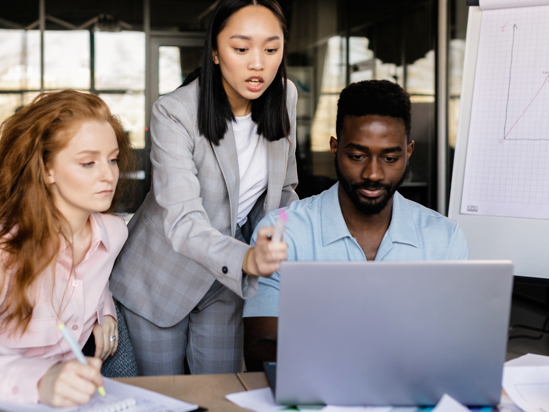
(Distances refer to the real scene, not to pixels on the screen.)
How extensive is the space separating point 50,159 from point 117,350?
0.52 meters

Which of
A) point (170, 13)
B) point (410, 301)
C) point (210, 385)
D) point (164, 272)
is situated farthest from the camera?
point (170, 13)

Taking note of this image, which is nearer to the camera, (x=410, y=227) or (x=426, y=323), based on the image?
(x=426, y=323)

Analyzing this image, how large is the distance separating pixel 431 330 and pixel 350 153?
690mm

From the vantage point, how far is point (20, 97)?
5.02 meters

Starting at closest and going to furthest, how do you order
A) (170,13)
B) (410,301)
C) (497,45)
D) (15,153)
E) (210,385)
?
(410,301) → (210,385) → (15,153) → (497,45) → (170,13)

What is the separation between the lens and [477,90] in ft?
6.46

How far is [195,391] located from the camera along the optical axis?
108 centimetres

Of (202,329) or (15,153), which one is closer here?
(15,153)

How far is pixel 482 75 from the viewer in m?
1.97

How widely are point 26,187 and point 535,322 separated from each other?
3854mm

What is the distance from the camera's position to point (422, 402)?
3.23 feet

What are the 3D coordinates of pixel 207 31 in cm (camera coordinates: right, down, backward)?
(-17, -44, -151)

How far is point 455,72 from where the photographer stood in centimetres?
439

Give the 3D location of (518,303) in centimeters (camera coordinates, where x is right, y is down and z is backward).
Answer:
(187, 75, -455)

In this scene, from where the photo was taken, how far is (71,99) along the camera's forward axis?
1390 mm

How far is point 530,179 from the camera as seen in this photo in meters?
1.85

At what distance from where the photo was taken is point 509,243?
1.89m

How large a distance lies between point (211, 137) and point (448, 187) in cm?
343

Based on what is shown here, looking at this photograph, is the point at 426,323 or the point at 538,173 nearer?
the point at 426,323

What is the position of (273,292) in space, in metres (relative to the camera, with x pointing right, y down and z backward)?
(0.00, 0.22, -1.48)

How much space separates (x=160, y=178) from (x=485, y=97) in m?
1.14

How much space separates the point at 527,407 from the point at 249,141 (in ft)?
3.21
